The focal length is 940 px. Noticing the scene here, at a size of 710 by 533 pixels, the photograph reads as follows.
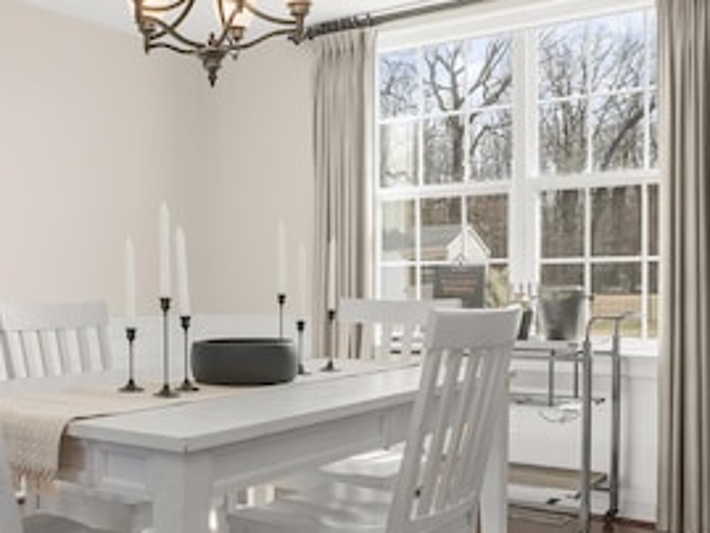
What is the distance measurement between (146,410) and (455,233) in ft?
10.7

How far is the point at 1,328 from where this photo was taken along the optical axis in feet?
9.12

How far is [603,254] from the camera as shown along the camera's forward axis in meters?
4.78

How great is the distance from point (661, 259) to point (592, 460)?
38.7 inches

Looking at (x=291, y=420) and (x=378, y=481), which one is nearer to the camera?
(x=291, y=420)

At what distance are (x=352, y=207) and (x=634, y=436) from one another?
1.76 m

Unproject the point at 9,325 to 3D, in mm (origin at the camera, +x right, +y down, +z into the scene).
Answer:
(-1085, 189, 2828)

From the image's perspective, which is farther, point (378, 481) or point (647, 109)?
point (647, 109)

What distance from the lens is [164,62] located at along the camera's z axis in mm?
5415

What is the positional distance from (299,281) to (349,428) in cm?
295

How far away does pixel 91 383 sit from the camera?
8.29ft

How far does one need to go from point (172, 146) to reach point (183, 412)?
3617mm

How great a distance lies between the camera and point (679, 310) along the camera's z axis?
432 centimetres

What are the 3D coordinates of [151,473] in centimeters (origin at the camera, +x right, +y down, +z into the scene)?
(-40, 41, 182)

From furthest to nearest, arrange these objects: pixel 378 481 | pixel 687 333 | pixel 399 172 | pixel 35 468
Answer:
pixel 399 172, pixel 687 333, pixel 378 481, pixel 35 468

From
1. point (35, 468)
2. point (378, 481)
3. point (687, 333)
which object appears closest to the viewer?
point (35, 468)

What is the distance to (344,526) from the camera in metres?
2.35

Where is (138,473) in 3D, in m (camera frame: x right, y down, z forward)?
(-0.44, 0.42, 1.86)

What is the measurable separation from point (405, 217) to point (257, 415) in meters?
3.31

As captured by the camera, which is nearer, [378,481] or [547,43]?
[378,481]

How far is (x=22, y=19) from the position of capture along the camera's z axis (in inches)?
177

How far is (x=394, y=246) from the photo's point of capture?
5.31m

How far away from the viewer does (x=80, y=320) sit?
309cm
